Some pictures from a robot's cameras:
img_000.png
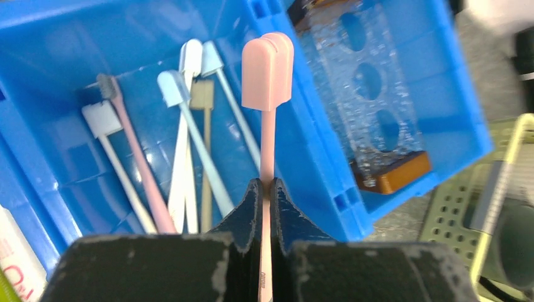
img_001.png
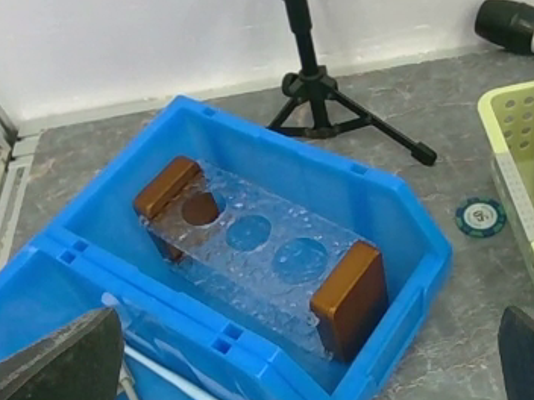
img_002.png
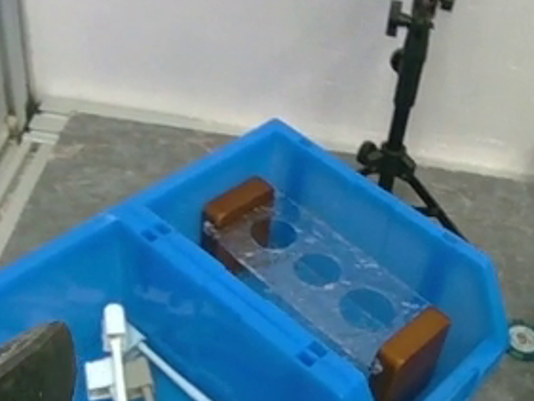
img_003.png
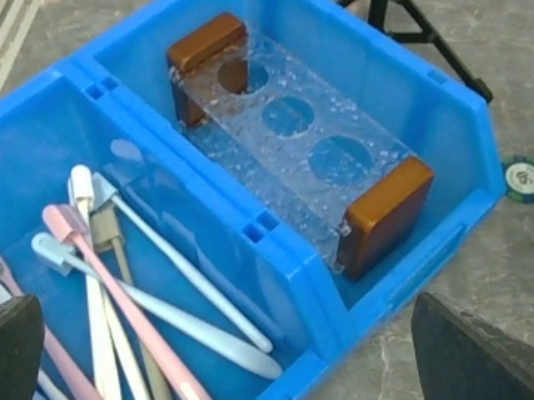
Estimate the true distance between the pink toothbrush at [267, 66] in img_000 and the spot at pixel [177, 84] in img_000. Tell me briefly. roughly 13.0 cm
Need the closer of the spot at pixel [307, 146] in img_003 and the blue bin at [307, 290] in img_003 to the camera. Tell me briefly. Closer: the blue bin at [307, 290] in img_003
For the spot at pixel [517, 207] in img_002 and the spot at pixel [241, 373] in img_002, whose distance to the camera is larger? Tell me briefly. The spot at pixel [517, 207] in img_002 is deeper.
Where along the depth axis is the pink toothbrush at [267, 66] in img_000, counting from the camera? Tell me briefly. 10.2 cm.
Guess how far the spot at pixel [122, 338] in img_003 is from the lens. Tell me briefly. 39.7 cm.
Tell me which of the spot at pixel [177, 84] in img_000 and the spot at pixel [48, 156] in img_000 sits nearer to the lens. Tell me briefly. Pretty sure it's the spot at pixel [48, 156] in img_000.
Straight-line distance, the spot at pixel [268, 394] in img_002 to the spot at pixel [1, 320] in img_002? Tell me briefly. Just about 16.9 cm.
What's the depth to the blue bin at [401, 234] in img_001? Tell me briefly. The camera is 45.1 cm from the blue bin at [401, 234] in img_001.
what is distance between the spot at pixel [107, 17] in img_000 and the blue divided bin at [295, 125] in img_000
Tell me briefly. They're about 12.7 cm apart.
